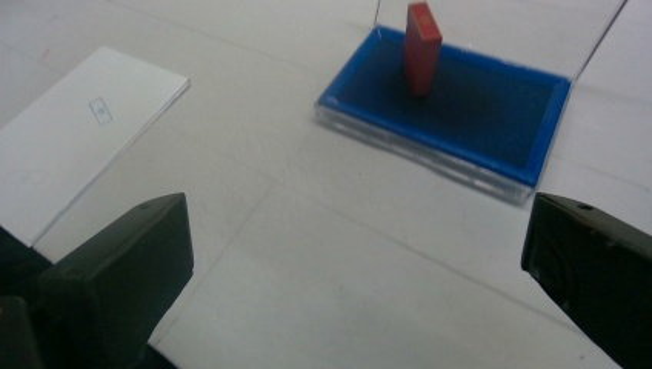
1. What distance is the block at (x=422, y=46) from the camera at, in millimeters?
~177 mm
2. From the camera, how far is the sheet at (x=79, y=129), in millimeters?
~246 mm
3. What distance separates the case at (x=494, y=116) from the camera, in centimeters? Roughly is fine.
~20 cm
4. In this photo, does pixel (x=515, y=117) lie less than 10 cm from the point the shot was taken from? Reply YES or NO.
NO
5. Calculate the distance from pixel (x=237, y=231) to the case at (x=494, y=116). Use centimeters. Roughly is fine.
~16 cm
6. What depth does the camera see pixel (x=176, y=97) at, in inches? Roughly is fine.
~10 in
